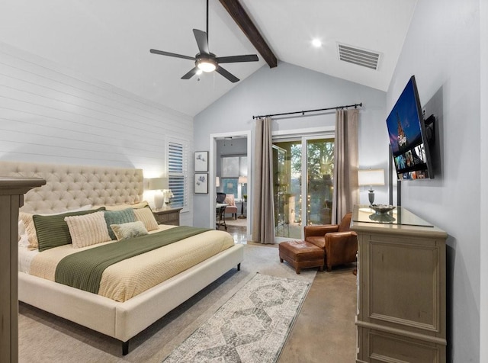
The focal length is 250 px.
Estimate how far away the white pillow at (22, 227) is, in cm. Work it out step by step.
Edges: (20, 216), (20, 241)
Actual span ≈ 28.5 cm
Span in the image = 241 − 216 = 25 px
Distance = focal length × actual span ÷ span in the image = 250 × 28.5 ÷ 25 = 285.0 cm
